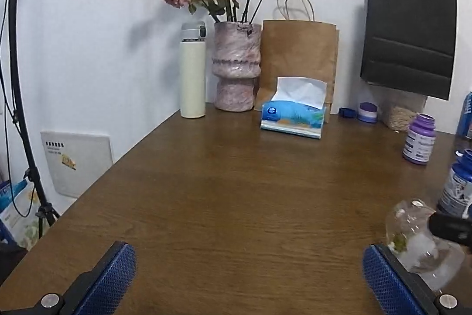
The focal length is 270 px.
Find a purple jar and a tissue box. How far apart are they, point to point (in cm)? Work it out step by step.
Purple jar: pixel (421, 136), depth ≈ 46.3 cm
Tissue box: pixel (288, 116), depth ≈ 56.1 cm
Gap in the image plane ≈ 27.1 cm
Depth gap = 56.1 - 46.3 = 9.8 cm
Straight-line distance = sqrt(gap in the image plane^2 + depth gap^2) = sqrt(27.1^2 + 9.8^2) = 28.8 cm
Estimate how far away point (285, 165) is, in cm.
44.7
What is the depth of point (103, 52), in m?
0.781
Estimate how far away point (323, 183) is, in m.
0.397
